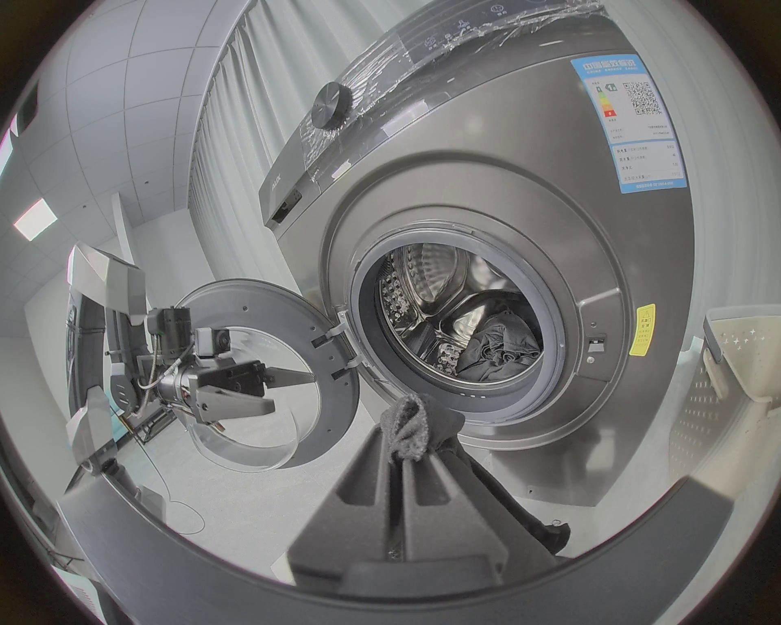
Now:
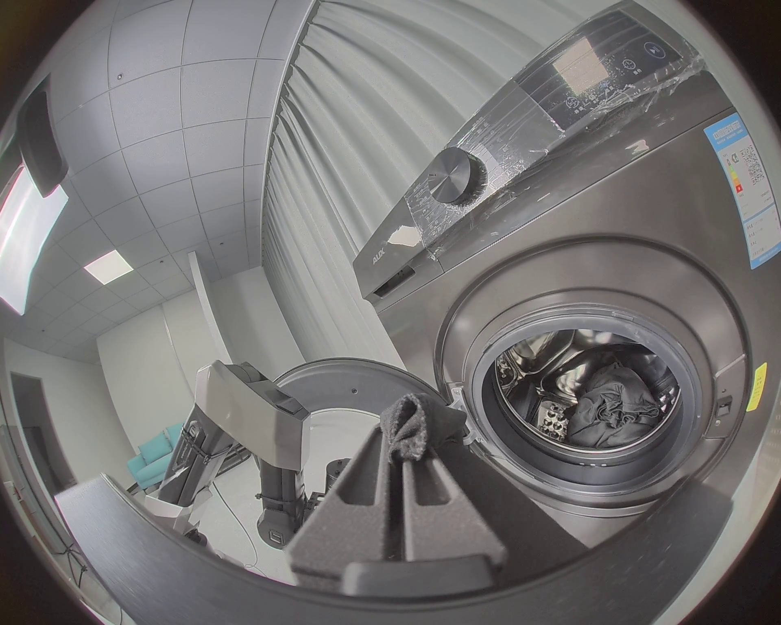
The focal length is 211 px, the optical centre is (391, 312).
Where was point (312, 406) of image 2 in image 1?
[208, 324]
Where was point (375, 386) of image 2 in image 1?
[264, 304]
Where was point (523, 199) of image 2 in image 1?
[379, 123]
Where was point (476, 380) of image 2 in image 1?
[352, 298]
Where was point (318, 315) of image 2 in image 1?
[243, 260]
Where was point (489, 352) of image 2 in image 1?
[360, 268]
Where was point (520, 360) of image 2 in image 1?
[420, 302]
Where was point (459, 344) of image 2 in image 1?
[339, 266]
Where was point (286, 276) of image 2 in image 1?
[212, 219]
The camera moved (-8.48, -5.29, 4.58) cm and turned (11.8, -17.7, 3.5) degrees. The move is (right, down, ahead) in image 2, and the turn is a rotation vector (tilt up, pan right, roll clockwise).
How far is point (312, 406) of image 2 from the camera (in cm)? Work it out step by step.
Match in image 1: (208, 324)
Lens distortion: too large to triangulate
Estimated depth ≈ 35.3 cm
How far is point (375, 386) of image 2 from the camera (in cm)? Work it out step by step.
Match in image 1: (264, 304)
Lens distortion: too large to triangulate
Estimated depth ≈ 34.8 cm
